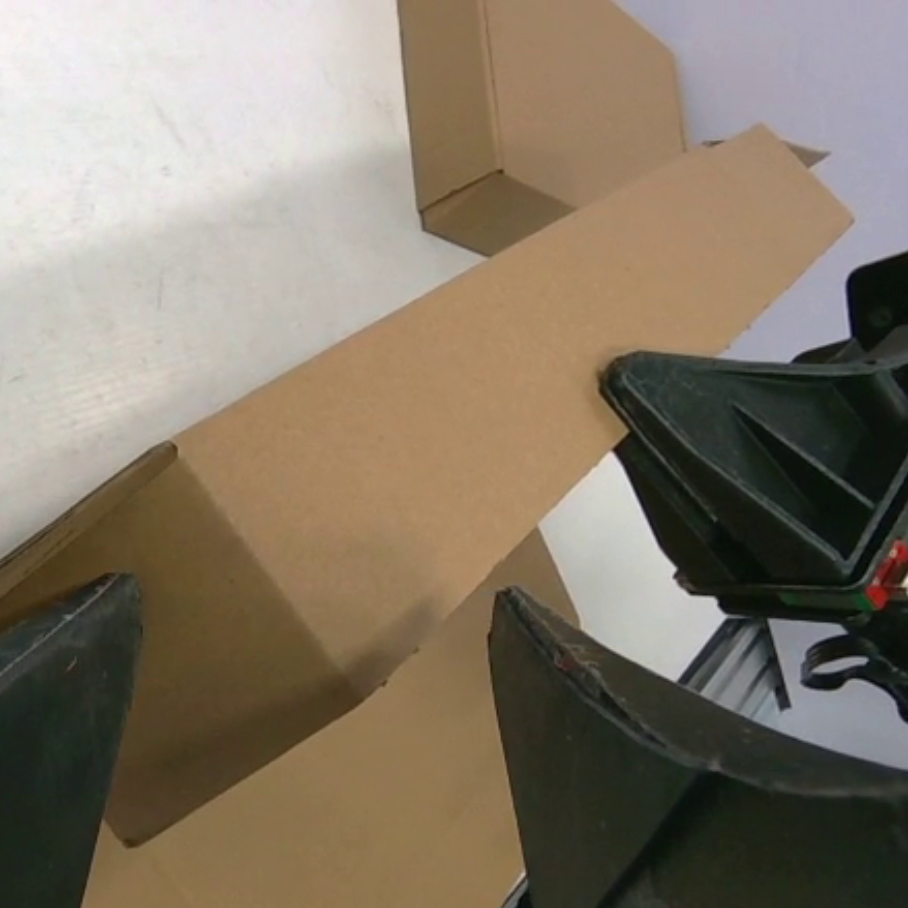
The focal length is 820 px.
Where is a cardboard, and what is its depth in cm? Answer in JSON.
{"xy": [350, 869], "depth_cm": 38.6}
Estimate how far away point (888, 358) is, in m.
0.237
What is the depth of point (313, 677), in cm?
15.1
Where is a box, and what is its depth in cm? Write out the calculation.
Location: (305, 536)
Endpoints: (278, 379), (450, 612)
Apparent span = √((450 - 278)² + (612 - 379)²) = 290 px
Physical span ≈ 5.9 cm
Distance = focal length × physical span / apparent span = 820 × 5.9 / 290 = 16.7 cm
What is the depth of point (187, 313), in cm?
37.4
